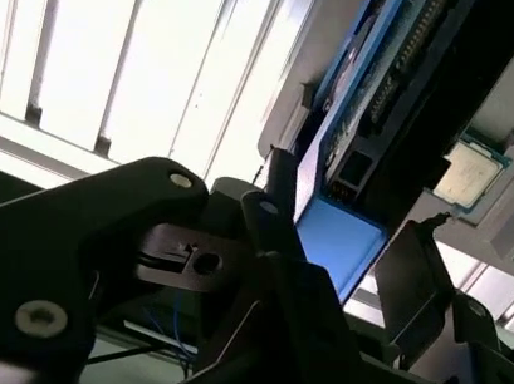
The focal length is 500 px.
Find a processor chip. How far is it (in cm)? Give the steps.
Pixel: (475, 168)
Endpoints: (445, 200), (484, 150)
Size in pixels = √((484 - 445)² + (200 - 150)²) = 63 px
Actual size ≈ 3.3 cm
Depth = focal length · actual size / size in pixels = 500 · 3.3 / 63 = 26.2 cm
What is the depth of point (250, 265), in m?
0.099
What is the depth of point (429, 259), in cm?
13.3
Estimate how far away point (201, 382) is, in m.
0.072
